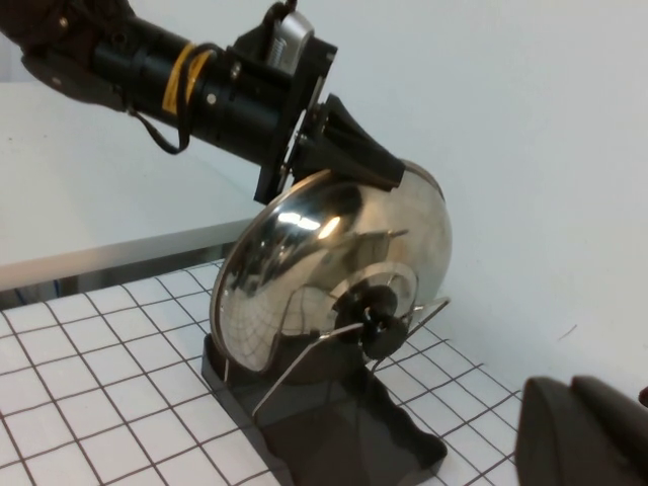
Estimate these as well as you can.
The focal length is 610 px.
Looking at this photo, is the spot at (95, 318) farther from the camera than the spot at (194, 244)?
no
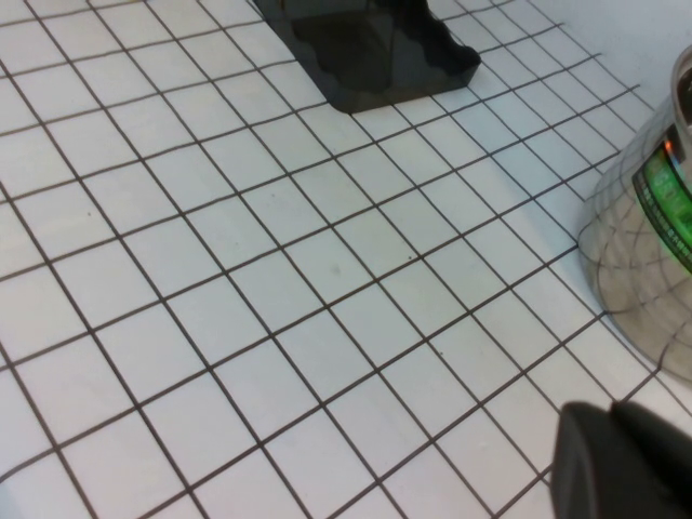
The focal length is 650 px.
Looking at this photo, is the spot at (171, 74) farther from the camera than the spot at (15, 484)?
yes
